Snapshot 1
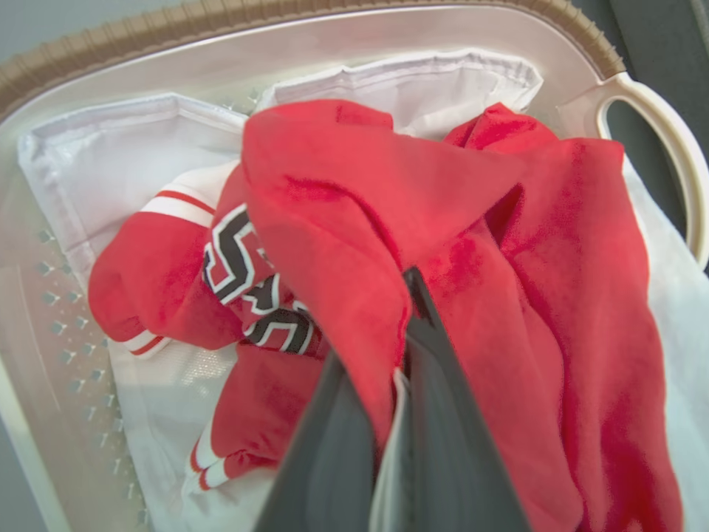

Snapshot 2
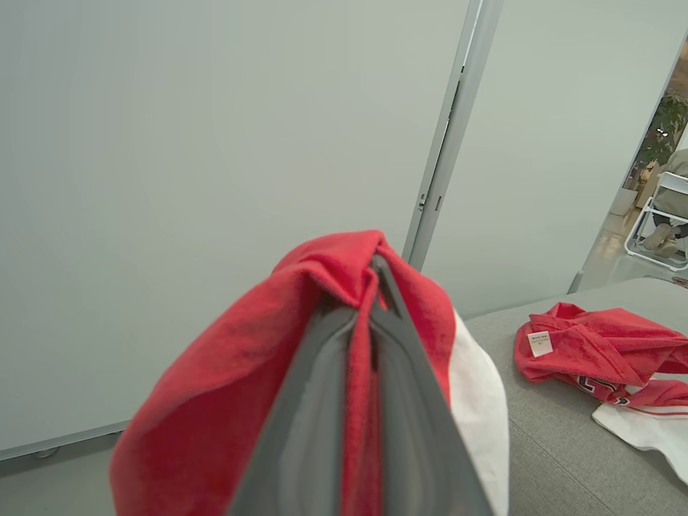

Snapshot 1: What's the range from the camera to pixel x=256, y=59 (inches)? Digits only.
6.1
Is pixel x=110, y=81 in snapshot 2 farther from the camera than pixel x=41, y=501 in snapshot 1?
Yes.
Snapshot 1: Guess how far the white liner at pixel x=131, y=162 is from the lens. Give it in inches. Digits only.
6.3
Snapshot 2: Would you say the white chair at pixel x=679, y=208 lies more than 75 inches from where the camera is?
Yes.
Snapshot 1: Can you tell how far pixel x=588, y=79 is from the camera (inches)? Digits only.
6.9
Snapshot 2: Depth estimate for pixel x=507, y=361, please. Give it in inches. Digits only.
19.6
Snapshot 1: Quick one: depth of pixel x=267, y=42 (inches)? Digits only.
5.9
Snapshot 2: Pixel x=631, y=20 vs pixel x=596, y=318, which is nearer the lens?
pixel x=596, y=318
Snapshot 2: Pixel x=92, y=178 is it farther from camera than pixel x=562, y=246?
No.
